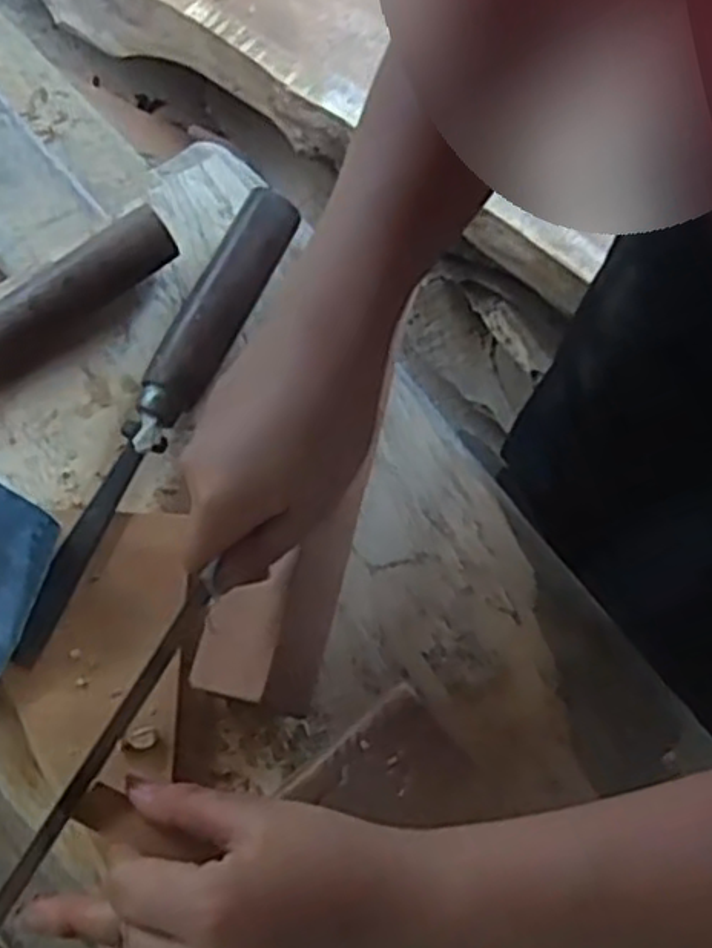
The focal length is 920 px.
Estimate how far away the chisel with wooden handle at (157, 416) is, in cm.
44.7
